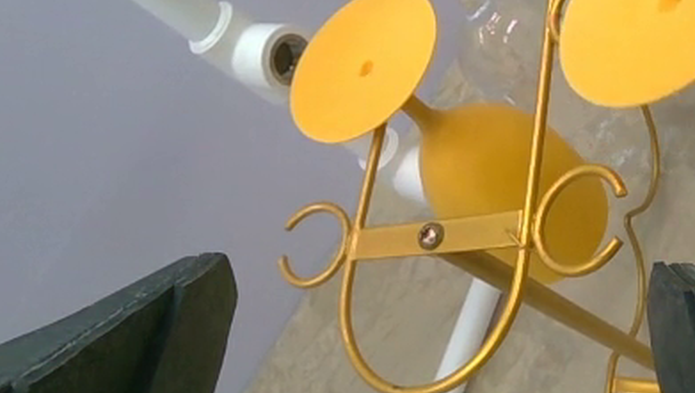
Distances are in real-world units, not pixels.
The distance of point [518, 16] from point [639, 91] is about 8.2 inches.
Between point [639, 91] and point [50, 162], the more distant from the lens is point [50, 162].
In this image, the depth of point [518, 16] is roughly 15.8 inches.
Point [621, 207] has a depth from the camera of 22.9 inches.
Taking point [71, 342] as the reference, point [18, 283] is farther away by 21.6 inches.
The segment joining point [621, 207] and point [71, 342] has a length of 21.3 inches.
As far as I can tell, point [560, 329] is 22.9 inches from the camera.
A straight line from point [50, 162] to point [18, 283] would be 4.0 inches long.
